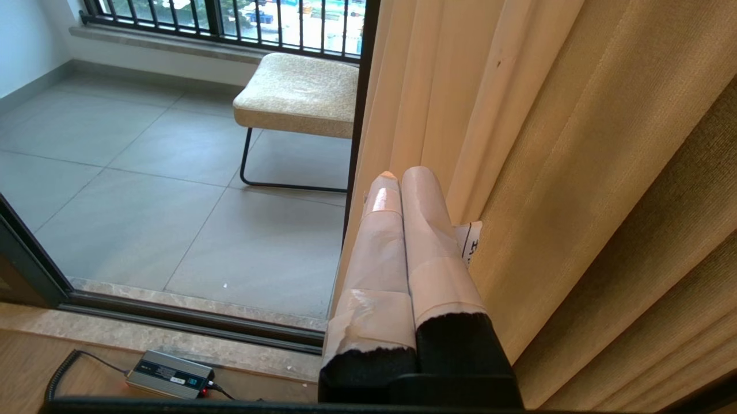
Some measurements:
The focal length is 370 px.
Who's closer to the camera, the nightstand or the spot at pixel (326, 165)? nightstand not visible
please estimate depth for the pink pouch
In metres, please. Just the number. not in this picture
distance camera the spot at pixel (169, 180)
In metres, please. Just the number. 1.8
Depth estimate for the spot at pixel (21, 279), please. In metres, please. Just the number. 1.1
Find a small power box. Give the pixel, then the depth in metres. (170, 374), 1.1m
